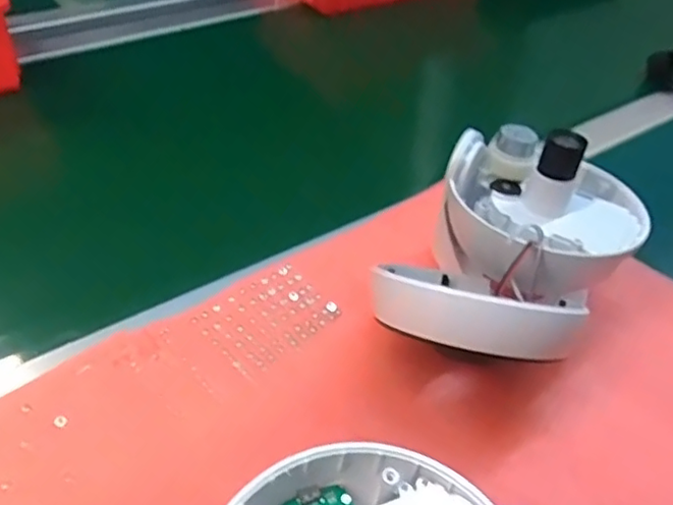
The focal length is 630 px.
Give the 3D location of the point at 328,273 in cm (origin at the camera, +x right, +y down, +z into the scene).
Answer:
(-0.5, 1.4, 42.7)

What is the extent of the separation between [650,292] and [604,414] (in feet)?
0.332

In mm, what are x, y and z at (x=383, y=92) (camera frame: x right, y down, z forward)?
(83, -285, 1112)

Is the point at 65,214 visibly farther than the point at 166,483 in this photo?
Yes

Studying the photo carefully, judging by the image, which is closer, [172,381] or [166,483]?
[166,483]

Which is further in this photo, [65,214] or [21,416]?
[65,214]

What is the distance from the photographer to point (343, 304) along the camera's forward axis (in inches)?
16.14

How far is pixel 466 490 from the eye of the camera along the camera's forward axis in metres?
0.240

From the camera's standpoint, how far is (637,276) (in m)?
0.418

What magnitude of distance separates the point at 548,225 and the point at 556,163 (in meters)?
0.036

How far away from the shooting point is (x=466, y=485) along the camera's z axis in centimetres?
24.0

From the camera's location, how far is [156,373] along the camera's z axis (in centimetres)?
35.9

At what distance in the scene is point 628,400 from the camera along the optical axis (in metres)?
0.360

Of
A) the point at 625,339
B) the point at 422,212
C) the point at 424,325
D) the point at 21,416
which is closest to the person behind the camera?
the point at 424,325

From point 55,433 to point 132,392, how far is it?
0.042 metres

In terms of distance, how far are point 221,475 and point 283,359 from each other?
0.080 metres

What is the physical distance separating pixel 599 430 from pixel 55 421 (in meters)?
0.294

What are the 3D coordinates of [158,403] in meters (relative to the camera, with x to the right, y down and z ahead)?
(-0.097, 0.083, 0.347)

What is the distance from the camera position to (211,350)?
1.243ft

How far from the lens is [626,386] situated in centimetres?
36.5

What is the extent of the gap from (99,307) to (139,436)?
3.160ft

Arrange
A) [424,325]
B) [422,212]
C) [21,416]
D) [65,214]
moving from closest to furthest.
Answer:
[424,325], [21,416], [422,212], [65,214]

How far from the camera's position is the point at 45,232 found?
1084mm
